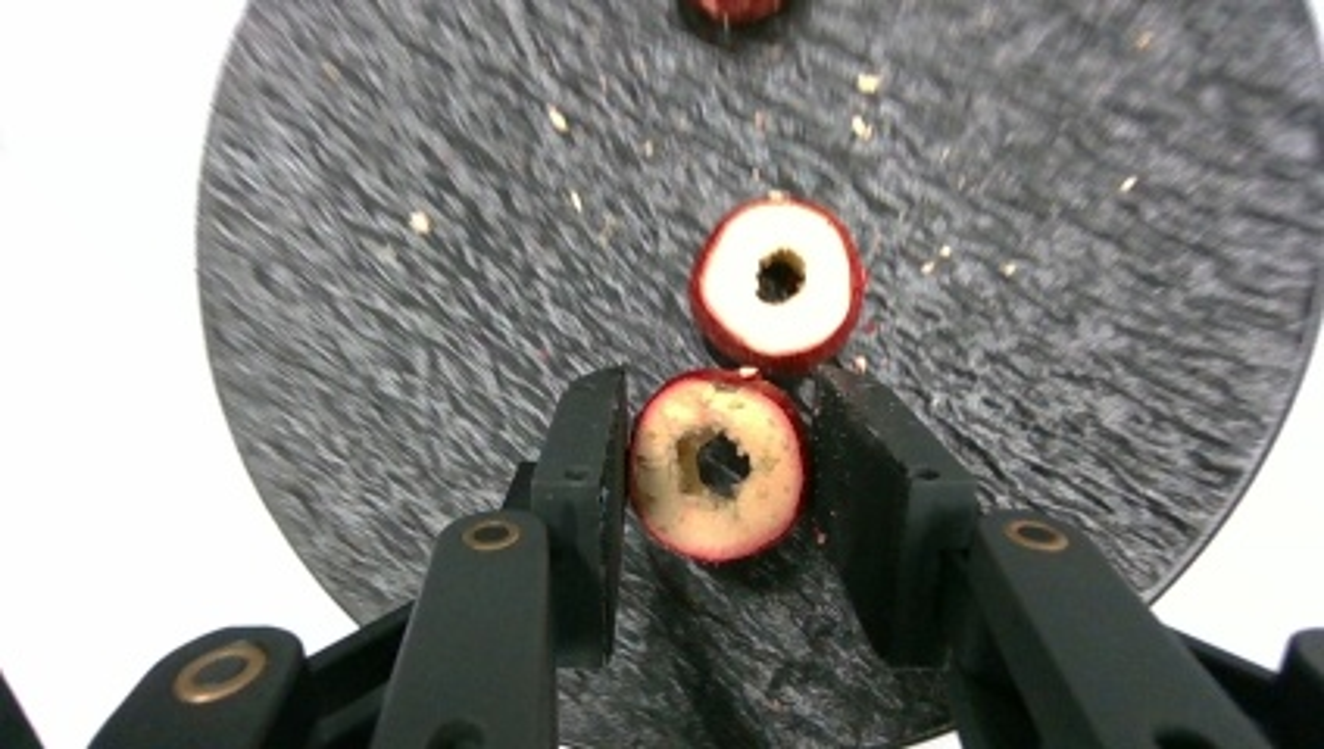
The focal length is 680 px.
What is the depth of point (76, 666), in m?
0.168
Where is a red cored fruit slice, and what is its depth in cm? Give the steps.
Location: (779, 273)
Edge pixels: (704, 247), (855, 322)
Size in pixels = √((855 - 704)² + (322 - 247)²) = 169 px
True size ≈ 2.9 cm
Distance from the camera = focal length · true size / size in pixels = 680 · 2.9 / 169 = 11.7 cm
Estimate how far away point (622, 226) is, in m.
0.141
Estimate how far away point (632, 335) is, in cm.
13.9
